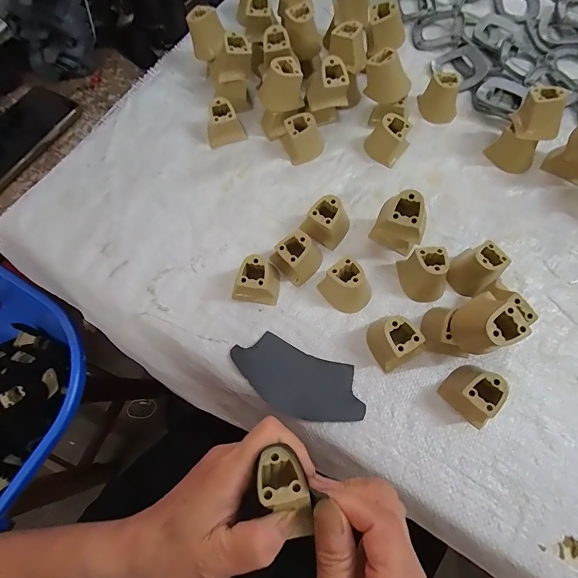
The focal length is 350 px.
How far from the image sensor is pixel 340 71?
0.376 metres

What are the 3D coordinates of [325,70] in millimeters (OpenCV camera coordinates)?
(38, -228, 369)

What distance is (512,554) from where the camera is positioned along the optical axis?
0.887 ft

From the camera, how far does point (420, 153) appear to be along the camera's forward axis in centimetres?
40.5

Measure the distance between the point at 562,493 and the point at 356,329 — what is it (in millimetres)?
204

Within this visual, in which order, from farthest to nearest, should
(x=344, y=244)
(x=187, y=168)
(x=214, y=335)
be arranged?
1. (x=187, y=168)
2. (x=344, y=244)
3. (x=214, y=335)

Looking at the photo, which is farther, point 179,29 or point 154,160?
point 179,29

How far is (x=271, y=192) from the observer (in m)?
0.390

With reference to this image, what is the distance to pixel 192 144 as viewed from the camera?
42.5 centimetres

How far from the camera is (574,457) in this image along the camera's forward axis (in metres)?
0.289

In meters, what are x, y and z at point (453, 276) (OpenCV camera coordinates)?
(0.160, -0.012, 0.343)

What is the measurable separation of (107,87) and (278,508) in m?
0.521

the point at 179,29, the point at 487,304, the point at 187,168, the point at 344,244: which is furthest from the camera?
the point at 179,29

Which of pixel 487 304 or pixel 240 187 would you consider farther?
pixel 240 187

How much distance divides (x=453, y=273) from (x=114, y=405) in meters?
0.810

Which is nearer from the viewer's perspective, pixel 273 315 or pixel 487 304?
pixel 487 304

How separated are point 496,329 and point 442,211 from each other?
164 mm

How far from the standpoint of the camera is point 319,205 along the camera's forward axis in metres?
0.347

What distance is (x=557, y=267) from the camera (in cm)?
35.0

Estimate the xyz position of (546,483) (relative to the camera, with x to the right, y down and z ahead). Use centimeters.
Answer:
(20.6, 15.6, 28.3)

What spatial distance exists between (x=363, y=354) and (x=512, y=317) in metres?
0.122

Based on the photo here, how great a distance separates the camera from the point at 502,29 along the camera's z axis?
1.515 ft

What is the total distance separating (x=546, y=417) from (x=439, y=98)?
35.2cm
